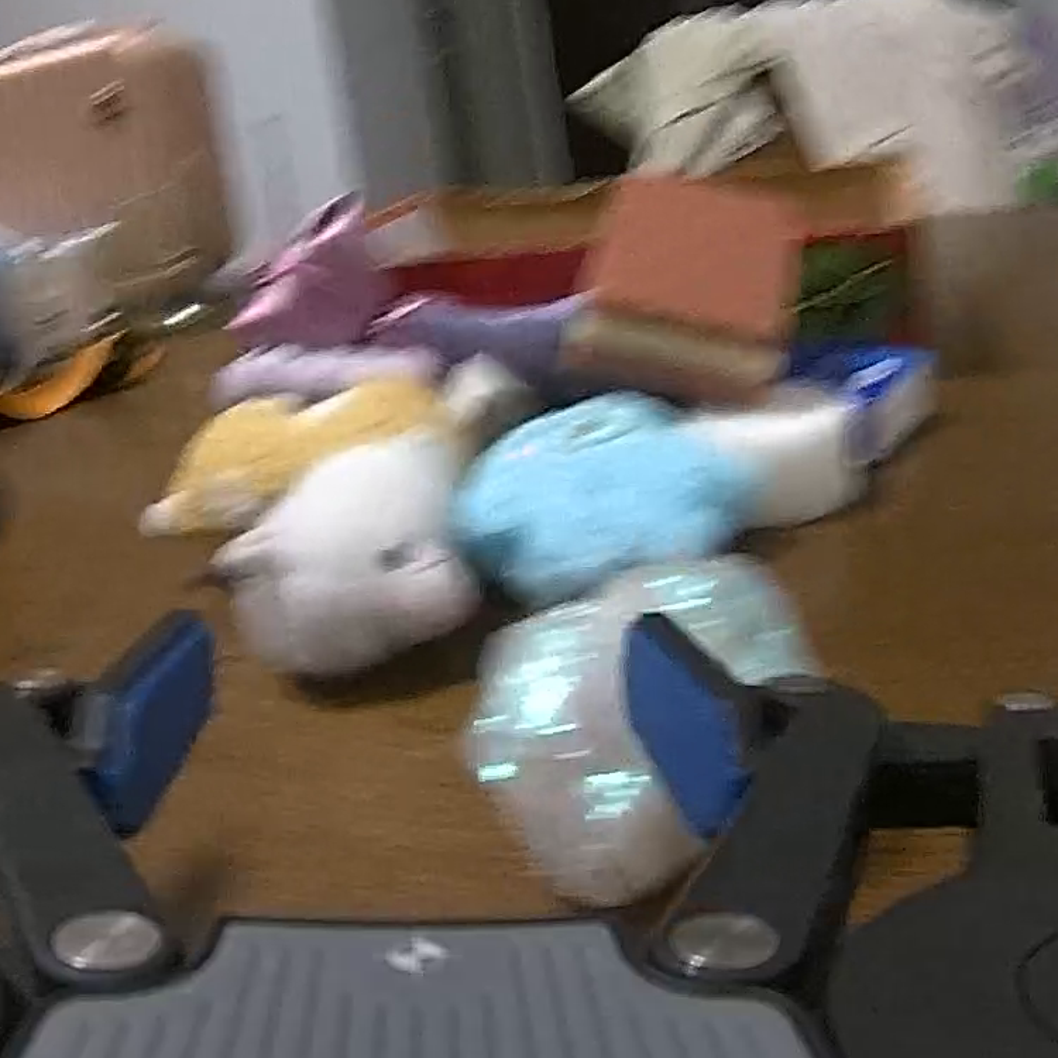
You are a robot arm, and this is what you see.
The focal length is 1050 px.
The true width of the white plush is 65 millimeters.
The camera sees the white plush at a depth of 273 millimeters.
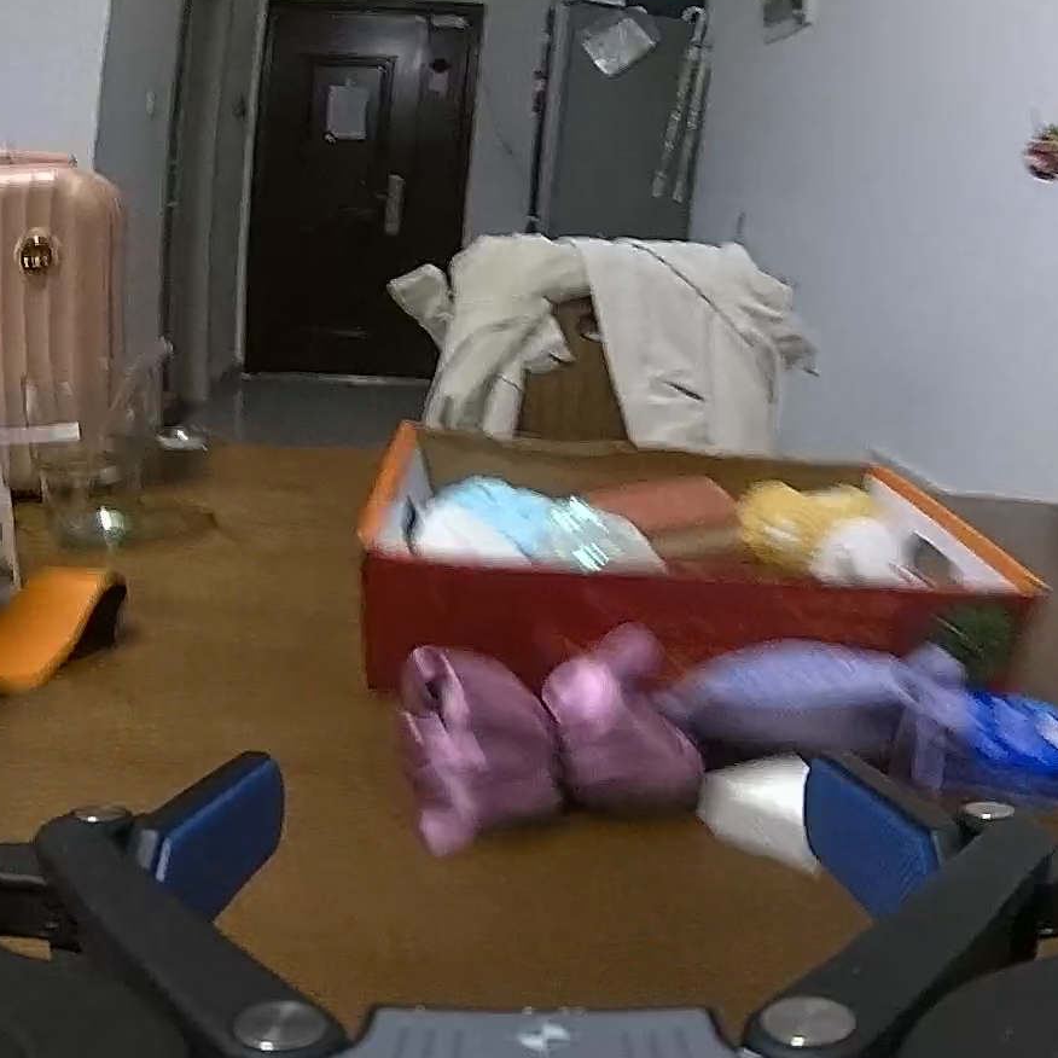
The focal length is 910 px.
The true width of the pink satin pouch is 53 millimeters.
The camera sees the white wedge at a depth of 315 millimeters.
